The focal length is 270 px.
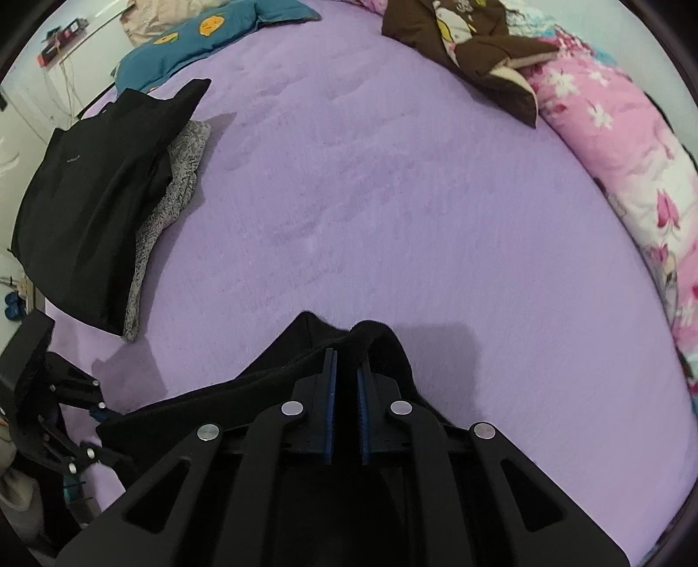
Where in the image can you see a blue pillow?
[196, 39]

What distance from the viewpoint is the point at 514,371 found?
212 millimetres

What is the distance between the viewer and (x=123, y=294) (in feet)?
0.697

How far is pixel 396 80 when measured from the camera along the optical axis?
0.341m

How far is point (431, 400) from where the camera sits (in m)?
0.211

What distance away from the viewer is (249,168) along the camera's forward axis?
0.298m

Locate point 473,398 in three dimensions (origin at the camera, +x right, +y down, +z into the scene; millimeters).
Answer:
(117, 95, 208)

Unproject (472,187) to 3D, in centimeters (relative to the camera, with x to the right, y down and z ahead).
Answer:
(15.1, -12.4, 27.2)

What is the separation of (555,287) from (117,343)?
20.49 inches

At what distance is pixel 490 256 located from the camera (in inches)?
9.70

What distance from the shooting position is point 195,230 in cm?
27.5

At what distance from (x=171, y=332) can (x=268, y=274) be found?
12.5 centimetres

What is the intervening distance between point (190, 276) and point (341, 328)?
0.173 metres

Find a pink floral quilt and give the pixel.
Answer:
[611,152]

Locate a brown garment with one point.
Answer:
[471,39]

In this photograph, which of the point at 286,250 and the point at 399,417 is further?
the point at 286,250

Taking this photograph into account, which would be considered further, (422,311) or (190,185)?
(190,185)

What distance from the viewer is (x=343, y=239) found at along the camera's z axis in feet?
0.859

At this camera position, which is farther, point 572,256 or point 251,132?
point 251,132

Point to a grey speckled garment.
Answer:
(174, 183)

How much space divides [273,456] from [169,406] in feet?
0.578
